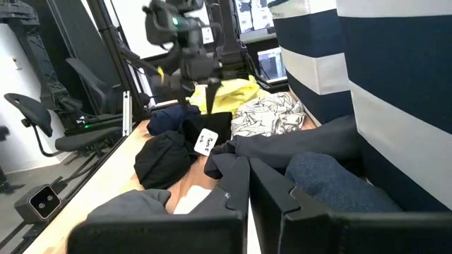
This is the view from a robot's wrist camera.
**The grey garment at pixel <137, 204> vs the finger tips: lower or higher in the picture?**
lower

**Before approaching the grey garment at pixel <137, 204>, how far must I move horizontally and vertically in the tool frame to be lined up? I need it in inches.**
5.0 inches left, 5.4 inches down

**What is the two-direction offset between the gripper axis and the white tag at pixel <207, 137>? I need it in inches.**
2.2 inches left, 5.2 inches down

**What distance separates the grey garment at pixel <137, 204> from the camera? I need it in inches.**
11.3 inches

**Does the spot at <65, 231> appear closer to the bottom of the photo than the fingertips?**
yes

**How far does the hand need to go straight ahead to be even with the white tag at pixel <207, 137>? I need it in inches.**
13.7 inches

